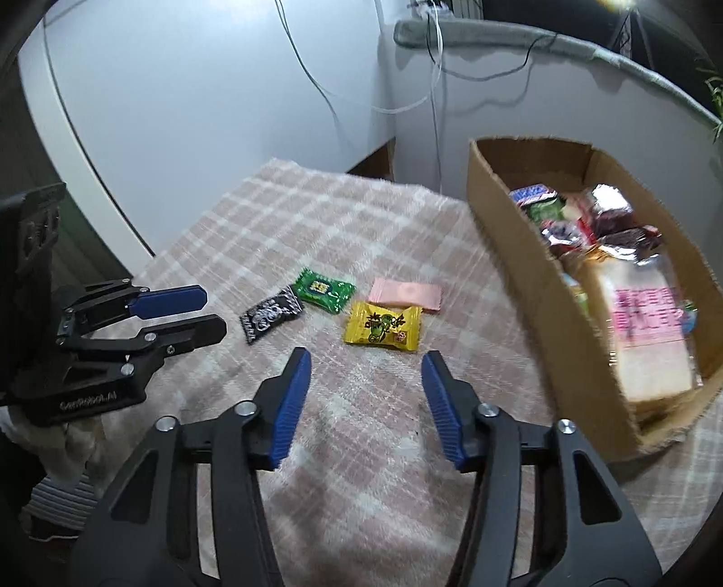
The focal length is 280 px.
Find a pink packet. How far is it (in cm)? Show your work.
Position in the image: (387, 292)
Endpoints: (370, 290), (440, 298)
Apparent span = sqrt((440 - 370)**2 + (298 - 290)**2) = 70 px
True span ~ 4.9 cm
Distance = focal length * true span / apparent span = 280 * 4.9 / 70 = 19.6 cm
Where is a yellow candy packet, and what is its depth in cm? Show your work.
Position in the image: (373, 324)
Endpoints: (348, 320), (419, 329)
Apparent span = sqrt((419 - 348)**2 + (329 - 320)**2) = 72 px
True span ~ 4.6 cm
Distance = focal length * true span / apparent span = 280 * 4.6 / 72 = 17.9 cm
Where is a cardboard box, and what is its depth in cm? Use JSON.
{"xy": [573, 347], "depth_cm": 10.4}
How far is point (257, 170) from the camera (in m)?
0.362
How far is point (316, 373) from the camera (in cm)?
16.8
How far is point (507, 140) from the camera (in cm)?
20.6
